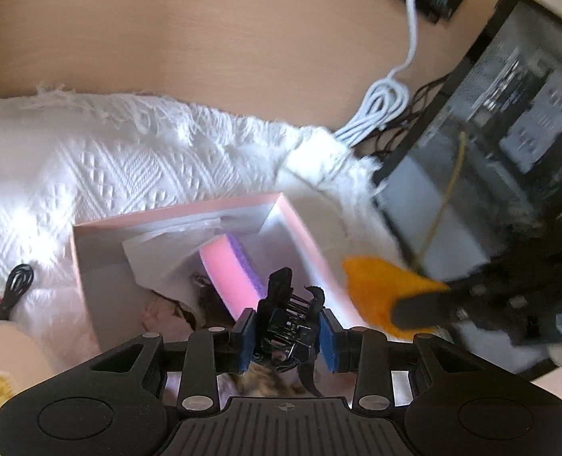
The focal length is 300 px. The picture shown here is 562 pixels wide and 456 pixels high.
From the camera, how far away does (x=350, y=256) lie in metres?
0.372

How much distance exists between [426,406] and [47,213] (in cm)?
28.6

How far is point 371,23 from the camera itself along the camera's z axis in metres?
0.290

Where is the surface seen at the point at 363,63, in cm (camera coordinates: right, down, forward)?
(10.6, -21.8, 34.2)

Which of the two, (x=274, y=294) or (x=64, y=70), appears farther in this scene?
(x=64, y=70)

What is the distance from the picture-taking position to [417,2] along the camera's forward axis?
0.870 ft

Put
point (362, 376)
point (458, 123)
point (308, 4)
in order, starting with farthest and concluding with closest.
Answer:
point (458, 123), point (308, 4), point (362, 376)

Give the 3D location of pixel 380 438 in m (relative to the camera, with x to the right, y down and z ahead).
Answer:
(0.020, 0.042, 0.046)

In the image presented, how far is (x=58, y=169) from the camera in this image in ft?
0.663

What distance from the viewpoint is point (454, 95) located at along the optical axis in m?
0.317

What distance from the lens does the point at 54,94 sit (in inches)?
7.68

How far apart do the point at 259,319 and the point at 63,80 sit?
11.08 inches

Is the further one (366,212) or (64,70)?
(366,212)

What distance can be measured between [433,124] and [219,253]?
33.8 centimetres

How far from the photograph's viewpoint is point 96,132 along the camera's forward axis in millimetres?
226

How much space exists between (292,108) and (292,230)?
0.572ft

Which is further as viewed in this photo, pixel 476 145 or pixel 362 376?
pixel 476 145

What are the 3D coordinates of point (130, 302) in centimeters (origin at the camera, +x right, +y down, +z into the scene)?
(-12.7, 6.1, 22.4)

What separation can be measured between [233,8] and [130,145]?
166 millimetres

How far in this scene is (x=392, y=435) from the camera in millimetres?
47

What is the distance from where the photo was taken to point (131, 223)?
8.46 inches

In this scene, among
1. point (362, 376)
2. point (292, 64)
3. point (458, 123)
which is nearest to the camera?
point (362, 376)

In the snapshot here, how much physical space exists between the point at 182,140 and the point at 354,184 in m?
0.255
